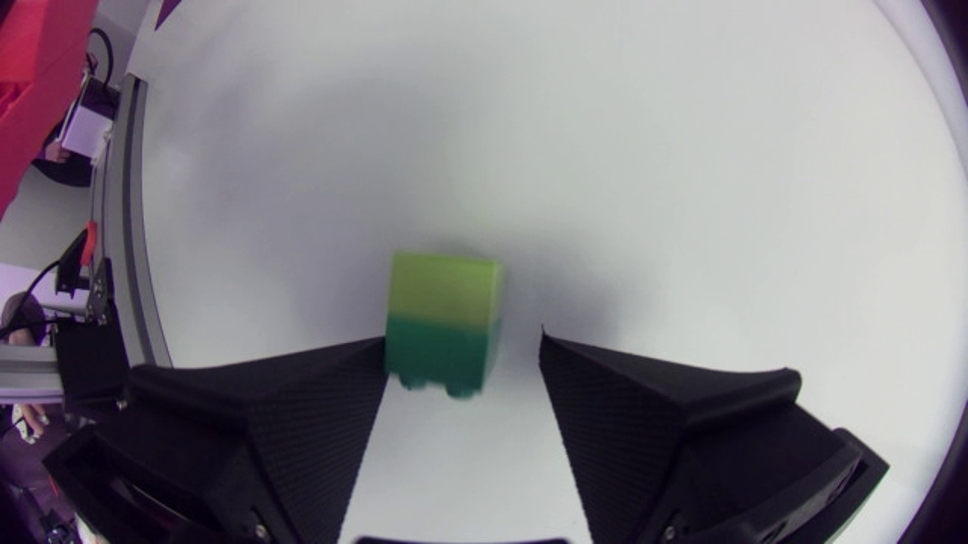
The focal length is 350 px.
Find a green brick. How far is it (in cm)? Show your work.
Pixel: (442, 321)
Edges: (434, 383), (448, 256)
Apparent size = √((448 - 434)² + (383 - 256)²) = 128 px
Actual size ≈ 4.0 cm
Distance from the camera = focal length × actual size / apparent size = 350 × 4.0 / 128 = 10.9 cm
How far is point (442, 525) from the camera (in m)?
0.122
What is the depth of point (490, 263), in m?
0.104
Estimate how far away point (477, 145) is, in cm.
14.0
